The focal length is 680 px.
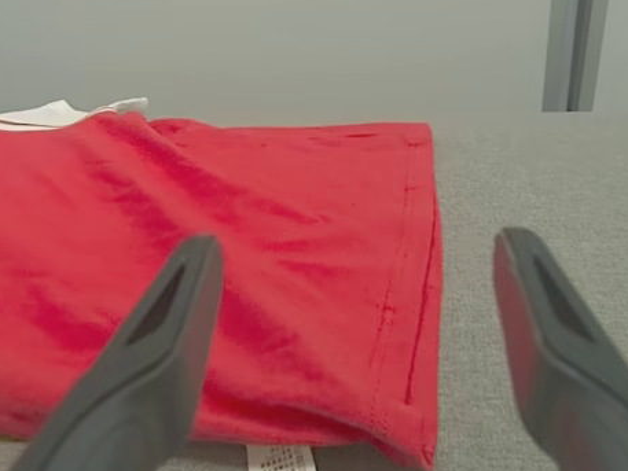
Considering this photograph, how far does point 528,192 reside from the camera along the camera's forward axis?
16.11 inches

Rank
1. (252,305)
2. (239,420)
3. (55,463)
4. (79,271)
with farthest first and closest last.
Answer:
1. (79,271)
2. (252,305)
3. (239,420)
4. (55,463)

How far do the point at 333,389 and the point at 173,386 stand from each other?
6.55 inches

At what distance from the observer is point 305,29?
837 millimetres

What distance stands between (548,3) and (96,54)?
578mm

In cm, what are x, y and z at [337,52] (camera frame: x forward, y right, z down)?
(84.7, 2.9, -23.2)

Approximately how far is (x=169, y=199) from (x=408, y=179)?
0.477ft

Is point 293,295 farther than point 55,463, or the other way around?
point 293,295

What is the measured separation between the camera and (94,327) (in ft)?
1.019

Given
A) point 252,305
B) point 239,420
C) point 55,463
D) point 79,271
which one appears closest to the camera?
point 55,463

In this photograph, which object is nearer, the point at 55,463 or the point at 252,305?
the point at 55,463

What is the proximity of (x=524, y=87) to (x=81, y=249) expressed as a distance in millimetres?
646

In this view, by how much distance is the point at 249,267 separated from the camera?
32.4 centimetres

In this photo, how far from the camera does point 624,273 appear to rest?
337mm

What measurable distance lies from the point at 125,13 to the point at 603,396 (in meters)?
0.879

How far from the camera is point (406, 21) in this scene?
81.5cm

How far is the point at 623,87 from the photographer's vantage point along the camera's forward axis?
0.831m

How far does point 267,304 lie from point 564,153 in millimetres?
275

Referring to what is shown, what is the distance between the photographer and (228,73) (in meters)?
0.881

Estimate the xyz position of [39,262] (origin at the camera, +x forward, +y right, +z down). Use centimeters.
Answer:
(35.3, -14.0, 1.4)

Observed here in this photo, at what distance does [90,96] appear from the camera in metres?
0.917

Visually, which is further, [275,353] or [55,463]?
[275,353]

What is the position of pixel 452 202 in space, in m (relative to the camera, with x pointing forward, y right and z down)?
(0.403, 0.083, -0.020)
